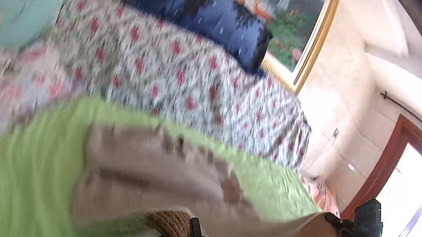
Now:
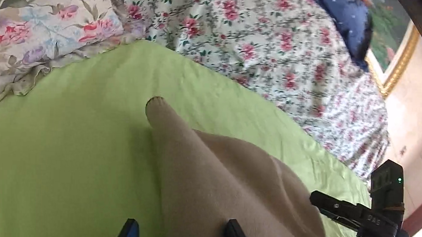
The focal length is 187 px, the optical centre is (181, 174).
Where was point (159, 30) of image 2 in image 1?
[96, 85]
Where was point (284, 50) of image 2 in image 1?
[180, 84]
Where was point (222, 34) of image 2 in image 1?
[135, 83]
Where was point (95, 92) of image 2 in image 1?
[62, 131]
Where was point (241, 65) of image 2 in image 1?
[151, 102]
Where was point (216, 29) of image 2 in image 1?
[130, 81]
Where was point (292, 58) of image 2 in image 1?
[188, 88]
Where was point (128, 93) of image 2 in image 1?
[80, 130]
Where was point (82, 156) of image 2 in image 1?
[60, 161]
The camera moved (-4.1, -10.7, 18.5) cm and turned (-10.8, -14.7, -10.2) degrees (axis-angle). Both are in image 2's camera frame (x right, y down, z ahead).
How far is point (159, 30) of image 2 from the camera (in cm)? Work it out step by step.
Match in image 1: (96, 85)
Lens distortion: too large to triangulate
Depth ≈ 33.7 cm
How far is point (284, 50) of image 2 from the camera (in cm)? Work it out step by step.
Match in image 1: (180, 84)
Lens distortion: too large to triangulate
Depth ≈ 32.2 cm
